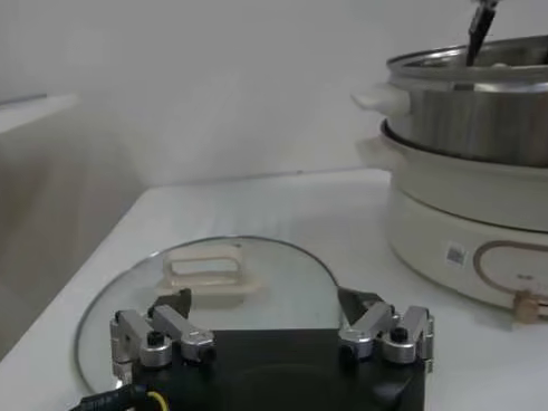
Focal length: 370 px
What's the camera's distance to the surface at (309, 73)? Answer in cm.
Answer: 68 centimetres
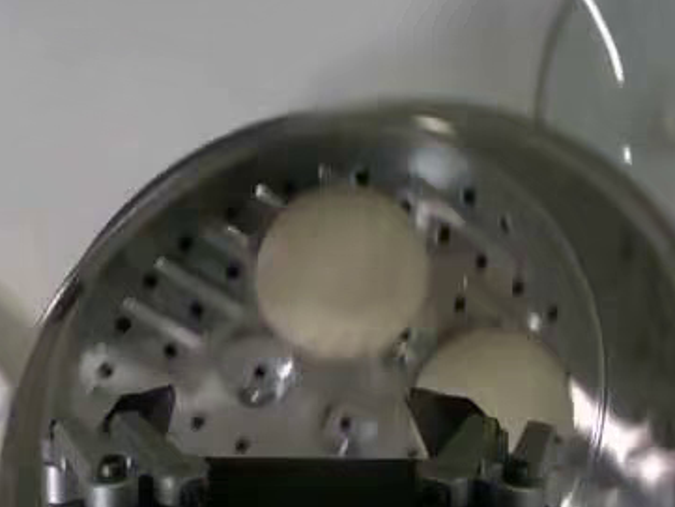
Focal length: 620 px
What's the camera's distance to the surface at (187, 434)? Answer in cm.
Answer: 28 centimetres
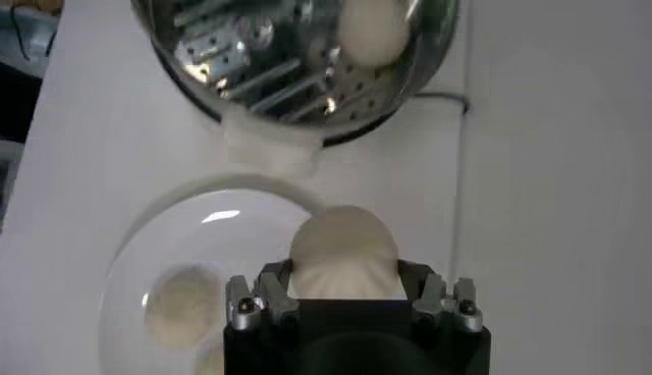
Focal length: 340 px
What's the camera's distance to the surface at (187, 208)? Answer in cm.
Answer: 42 centimetres
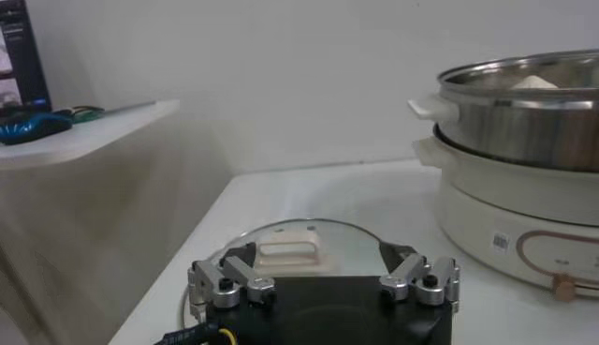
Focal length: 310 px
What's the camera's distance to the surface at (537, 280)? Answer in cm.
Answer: 33 centimetres
